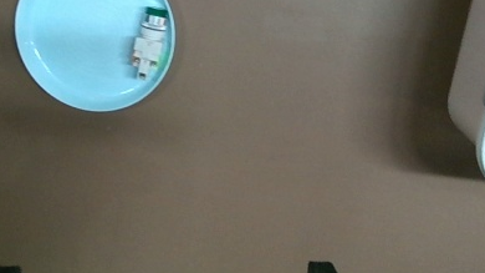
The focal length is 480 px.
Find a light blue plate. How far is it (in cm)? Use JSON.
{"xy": [82, 5], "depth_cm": 55.9}
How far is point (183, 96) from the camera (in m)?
0.583
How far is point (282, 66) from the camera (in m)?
0.567
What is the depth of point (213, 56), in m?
0.569
